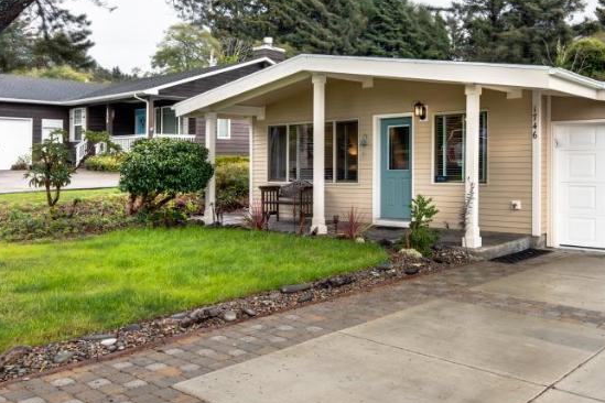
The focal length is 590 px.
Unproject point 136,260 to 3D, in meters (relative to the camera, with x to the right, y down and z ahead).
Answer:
(-1.94, 0.69, 7.62)

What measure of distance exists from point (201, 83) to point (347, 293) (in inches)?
665

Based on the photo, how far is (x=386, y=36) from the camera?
101ft

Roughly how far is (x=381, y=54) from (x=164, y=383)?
28.4m

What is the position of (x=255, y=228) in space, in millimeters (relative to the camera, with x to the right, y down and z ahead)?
(-741, 449, 10629)

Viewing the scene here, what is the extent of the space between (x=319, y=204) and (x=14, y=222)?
5548mm

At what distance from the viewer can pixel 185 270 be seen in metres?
6.98

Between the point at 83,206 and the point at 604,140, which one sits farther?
the point at 83,206

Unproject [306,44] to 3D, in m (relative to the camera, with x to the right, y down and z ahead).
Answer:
(0.44, -8.48, 31.79)

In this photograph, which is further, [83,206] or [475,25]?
[475,25]

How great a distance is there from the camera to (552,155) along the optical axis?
8.56 metres

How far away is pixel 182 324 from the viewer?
5153mm

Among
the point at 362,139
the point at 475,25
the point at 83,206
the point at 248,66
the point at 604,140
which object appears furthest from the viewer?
the point at 475,25

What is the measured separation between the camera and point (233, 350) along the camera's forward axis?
451 cm

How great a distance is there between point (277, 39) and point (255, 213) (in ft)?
75.8

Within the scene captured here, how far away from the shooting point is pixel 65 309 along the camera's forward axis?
17.9ft

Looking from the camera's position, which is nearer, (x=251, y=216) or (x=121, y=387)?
(x=121, y=387)

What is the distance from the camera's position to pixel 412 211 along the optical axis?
332 inches

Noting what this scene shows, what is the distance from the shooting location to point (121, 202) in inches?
540

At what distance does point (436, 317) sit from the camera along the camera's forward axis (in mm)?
5133

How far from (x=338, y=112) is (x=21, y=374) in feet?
25.3

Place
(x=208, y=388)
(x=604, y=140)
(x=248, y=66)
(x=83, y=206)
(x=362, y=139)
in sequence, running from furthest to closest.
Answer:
(x=248, y=66) → (x=83, y=206) → (x=362, y=139) → (x=604, y=140) → (x=208, y=388)

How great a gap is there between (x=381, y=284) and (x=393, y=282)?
0.18 m
